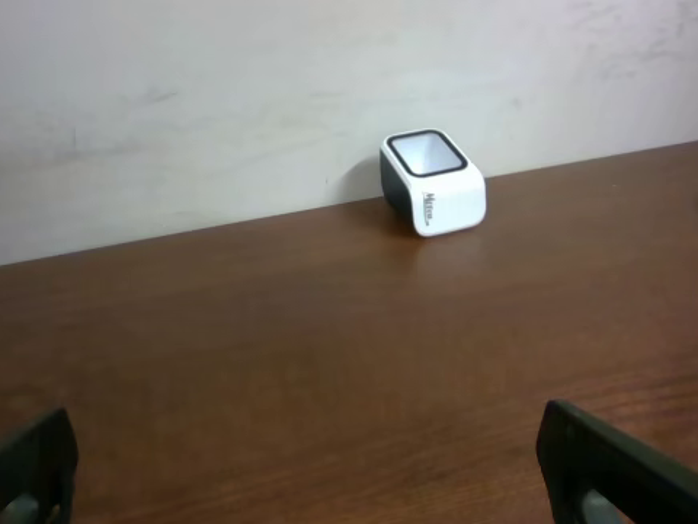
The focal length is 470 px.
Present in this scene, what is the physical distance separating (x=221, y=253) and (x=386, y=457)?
0.333 metres

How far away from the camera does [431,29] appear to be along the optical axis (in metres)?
0.576

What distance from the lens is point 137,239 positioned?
599mm

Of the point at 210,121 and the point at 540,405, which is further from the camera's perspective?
the point at 210,121

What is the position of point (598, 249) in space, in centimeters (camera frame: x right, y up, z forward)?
(25.1, 1.2, 49.8)

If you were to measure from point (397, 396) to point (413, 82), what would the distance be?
0.416 meters

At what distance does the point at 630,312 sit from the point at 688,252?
0.431 ft

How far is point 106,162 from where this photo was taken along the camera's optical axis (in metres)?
0.546

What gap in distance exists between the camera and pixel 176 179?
578 millimetres

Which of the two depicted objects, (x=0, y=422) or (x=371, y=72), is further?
(x=371, y=72)

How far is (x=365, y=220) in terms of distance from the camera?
1.962ft

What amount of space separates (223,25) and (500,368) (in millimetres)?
452

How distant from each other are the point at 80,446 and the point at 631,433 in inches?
14.27

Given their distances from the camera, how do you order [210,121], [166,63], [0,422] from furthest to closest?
[210,121]
[166,63]
[0,422]

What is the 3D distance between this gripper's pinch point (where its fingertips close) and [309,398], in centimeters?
25.9

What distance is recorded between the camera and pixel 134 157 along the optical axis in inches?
21.76

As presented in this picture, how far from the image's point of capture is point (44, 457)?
3.12 inches

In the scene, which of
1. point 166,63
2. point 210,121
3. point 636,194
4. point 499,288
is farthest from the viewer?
point 636,194

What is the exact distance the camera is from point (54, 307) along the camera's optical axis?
18.54 inches

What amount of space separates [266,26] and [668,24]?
0.528m

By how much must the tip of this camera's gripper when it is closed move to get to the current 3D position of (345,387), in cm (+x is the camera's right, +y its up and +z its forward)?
(0.6, -5.9, 25.7)

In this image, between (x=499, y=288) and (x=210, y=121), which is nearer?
(x=499, y=288)

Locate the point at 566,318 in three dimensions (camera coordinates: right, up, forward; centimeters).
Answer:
(17.9, -4.6, 40.6)

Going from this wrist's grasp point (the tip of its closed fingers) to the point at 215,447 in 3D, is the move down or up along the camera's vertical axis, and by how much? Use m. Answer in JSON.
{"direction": "down", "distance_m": 0.090}

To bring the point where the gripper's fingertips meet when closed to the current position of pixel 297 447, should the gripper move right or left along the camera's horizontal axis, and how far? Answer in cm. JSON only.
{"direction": "left", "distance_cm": 2.5}

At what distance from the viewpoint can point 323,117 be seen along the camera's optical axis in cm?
59.1

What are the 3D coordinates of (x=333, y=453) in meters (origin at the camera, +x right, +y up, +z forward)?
(-0.010, -0.123, 0.302)
